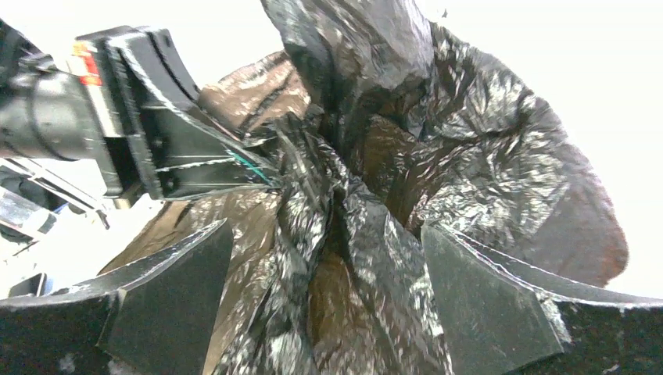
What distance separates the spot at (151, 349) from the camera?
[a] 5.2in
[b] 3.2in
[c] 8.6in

b

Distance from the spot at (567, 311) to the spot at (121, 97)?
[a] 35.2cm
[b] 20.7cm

b

